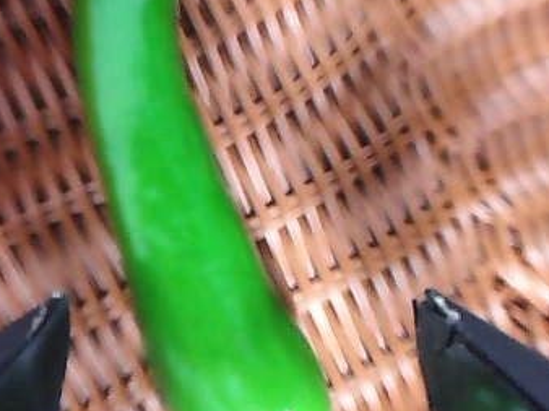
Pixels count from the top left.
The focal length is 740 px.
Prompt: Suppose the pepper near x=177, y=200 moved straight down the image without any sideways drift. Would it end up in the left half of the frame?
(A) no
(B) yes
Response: (B) yes

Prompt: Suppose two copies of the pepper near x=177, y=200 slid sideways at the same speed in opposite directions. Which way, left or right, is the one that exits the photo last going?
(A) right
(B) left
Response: (A) right

